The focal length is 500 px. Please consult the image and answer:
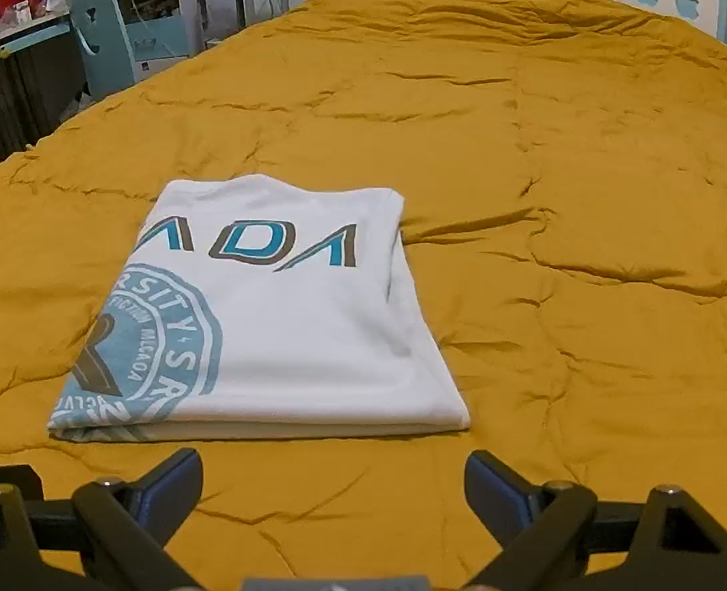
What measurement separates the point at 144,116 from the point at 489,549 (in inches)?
32.83

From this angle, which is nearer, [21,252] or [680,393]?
[680,393]

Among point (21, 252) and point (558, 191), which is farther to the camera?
point (558, 191)

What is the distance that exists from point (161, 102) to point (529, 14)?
121.6 centimetres

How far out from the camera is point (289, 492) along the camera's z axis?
0.247 metres

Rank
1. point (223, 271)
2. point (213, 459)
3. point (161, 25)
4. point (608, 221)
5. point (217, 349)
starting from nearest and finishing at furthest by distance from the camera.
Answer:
1. point (213, 459)
2. point (217, 349)
3. point (223, 271)
4. point (608, 221)
5. point (161, 25)

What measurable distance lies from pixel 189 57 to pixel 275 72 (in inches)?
41.08

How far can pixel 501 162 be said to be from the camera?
65.0cm

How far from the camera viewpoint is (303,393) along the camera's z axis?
300 mm

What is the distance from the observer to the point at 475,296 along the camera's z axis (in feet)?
1.360

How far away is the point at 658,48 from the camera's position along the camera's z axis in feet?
4.319

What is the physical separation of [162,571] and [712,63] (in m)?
1.904

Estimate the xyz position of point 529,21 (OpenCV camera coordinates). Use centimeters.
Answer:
(54.7, -90.2, 140.0)

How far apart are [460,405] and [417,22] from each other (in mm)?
1459

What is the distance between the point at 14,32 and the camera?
1524 millimetres

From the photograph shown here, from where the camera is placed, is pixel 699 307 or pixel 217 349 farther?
pixel 699 307

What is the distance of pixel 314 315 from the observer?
350mm

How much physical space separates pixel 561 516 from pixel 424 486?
0.636 ft

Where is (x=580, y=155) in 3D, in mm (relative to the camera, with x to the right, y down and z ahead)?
(332, -219, 698)

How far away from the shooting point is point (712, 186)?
2.142 feet

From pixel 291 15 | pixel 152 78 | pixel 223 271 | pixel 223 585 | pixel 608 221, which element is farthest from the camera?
pixel 291 15

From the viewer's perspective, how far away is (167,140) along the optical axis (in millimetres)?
682

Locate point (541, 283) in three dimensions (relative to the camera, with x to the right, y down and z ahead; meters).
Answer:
(0.163, -0.013, 0.441)
